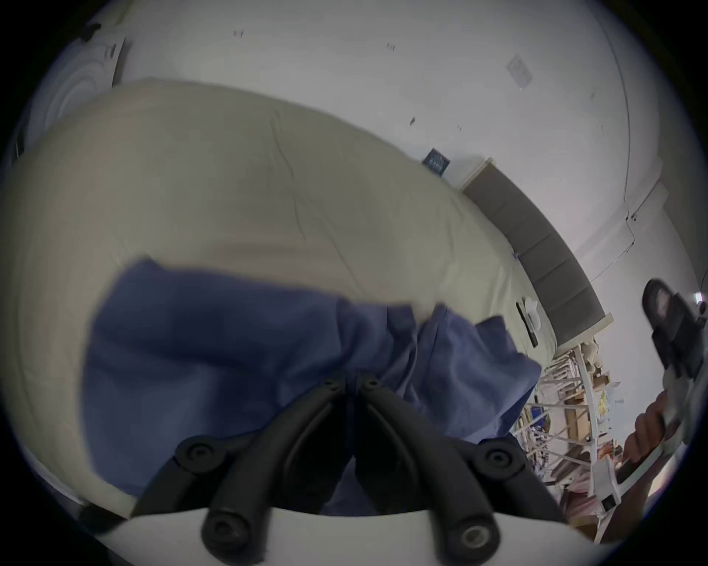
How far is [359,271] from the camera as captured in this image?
22.0 cm

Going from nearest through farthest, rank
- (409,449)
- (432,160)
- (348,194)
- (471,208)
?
1. (409,449)
2. (348,194)
3. (471,208)
4. (432,160)

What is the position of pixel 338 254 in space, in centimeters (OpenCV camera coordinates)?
(-1.7, -3.1, 21.8)

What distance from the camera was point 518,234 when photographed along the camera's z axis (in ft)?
2.82

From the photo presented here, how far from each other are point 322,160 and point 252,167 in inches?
5.97

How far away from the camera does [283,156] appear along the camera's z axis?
0.915 feet

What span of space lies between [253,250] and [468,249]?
0.51 m

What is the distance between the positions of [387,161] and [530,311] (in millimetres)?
721

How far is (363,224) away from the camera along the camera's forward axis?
277 millimetres

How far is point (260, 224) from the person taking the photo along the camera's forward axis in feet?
0.60

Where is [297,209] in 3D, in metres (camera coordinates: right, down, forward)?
(-0.065, -0.086, 0.225)

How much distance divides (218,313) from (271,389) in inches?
2.33

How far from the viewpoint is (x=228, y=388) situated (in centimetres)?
10.4

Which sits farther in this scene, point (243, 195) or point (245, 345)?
point (243, 195)

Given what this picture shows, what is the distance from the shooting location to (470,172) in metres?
1.17

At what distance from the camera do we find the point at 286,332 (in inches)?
5.13

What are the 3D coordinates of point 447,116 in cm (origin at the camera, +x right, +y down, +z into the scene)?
(51.5, -93.0, 84.3)

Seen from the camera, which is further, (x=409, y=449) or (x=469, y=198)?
(x=469, y=198)

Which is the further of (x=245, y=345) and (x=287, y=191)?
(x=287, y=191)

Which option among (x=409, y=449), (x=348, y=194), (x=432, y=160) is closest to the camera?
(x=409, y=449)

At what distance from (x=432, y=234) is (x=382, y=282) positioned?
23.2 cm

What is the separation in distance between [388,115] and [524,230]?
36.07 inches

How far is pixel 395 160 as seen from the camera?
648 millimetres
